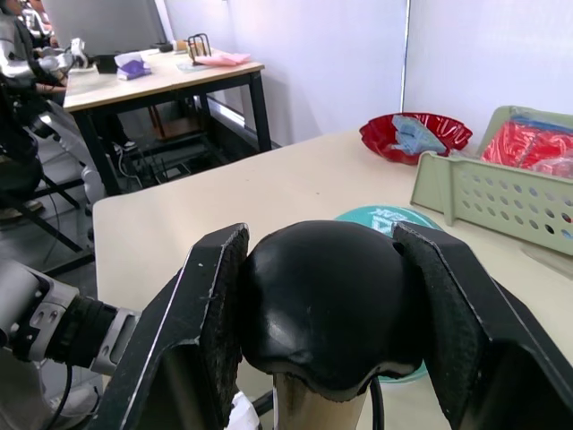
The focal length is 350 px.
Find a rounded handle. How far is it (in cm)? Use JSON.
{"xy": [326, 300], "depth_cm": 7.0}
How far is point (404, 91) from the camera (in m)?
0.948
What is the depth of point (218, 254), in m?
0.075
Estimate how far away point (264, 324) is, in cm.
7.2
